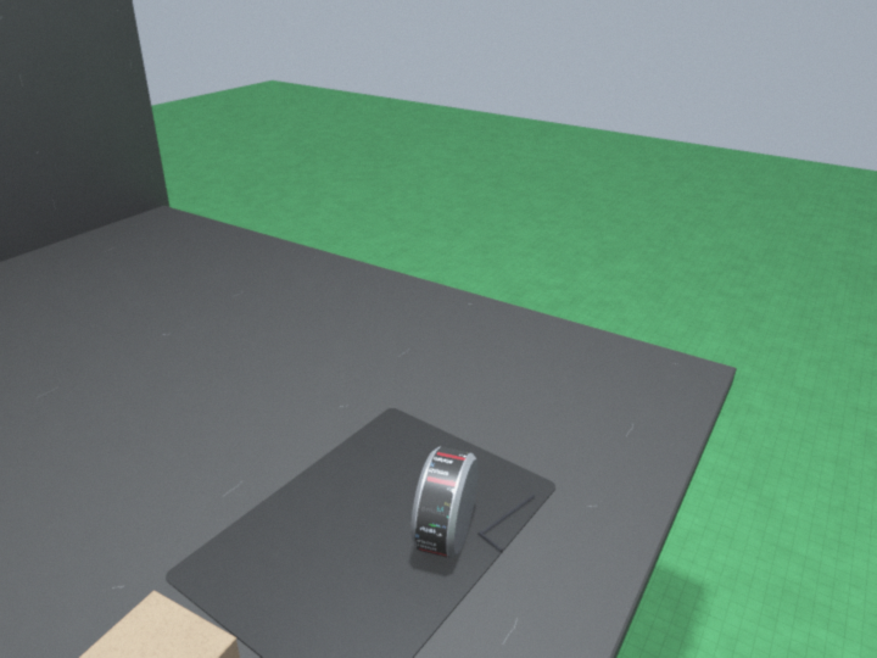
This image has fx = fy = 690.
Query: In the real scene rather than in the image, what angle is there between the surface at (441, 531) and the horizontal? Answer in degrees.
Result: 78 deg
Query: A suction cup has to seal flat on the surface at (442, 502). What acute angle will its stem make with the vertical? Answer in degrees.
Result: 47 deg
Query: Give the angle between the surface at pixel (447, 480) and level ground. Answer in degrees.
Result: 24 deg
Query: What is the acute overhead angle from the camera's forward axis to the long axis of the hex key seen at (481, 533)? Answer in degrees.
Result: 47 deg
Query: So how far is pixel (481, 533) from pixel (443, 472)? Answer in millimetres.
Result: 89 millimeters
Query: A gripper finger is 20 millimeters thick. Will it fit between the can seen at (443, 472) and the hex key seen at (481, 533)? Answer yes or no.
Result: no
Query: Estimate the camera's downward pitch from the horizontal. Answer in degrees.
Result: 30 deg
